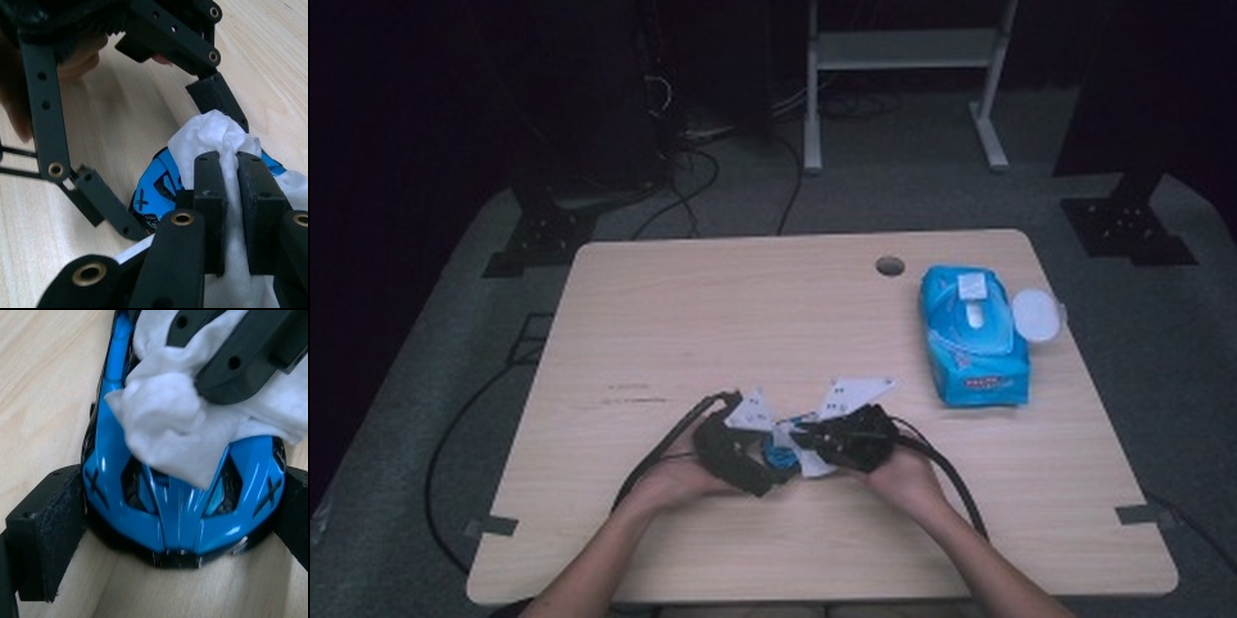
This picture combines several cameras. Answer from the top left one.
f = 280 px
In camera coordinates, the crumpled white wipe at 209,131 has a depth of 0.087 m.
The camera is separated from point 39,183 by 0.163 m.
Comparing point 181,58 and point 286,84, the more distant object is point 286,84.
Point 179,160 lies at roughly 0.093 m from the camera.
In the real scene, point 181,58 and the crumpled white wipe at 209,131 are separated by 0.063 m, point to point.
